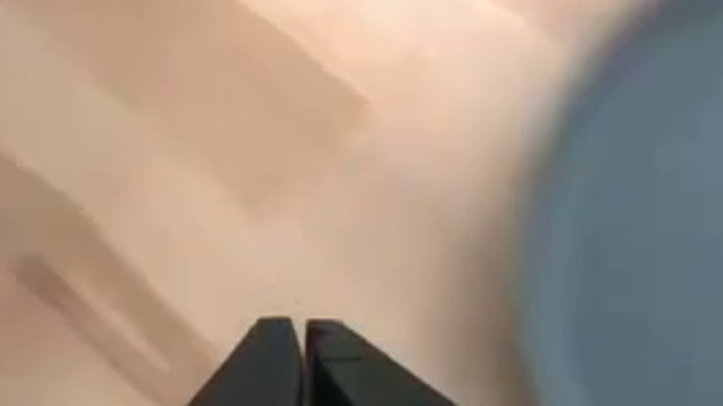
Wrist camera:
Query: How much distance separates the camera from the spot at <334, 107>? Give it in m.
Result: 0.237 meters
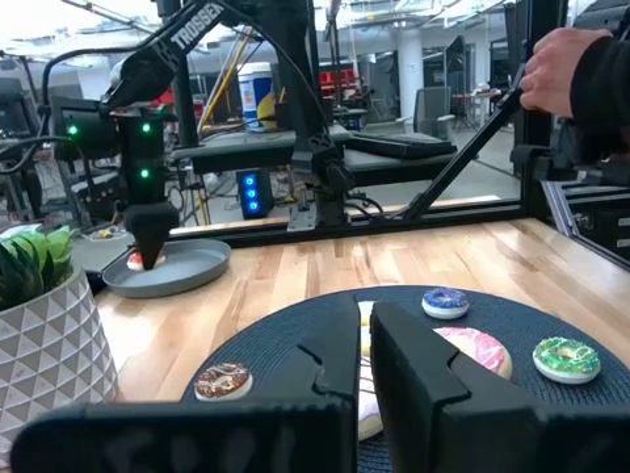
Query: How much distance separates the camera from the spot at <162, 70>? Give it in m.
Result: 0.557 meters
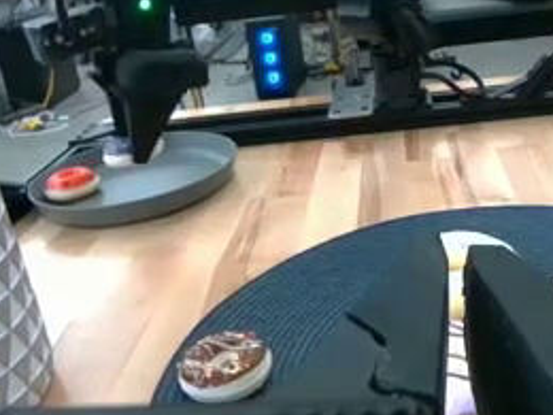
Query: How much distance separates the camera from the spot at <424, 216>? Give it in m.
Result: 0.550 meters
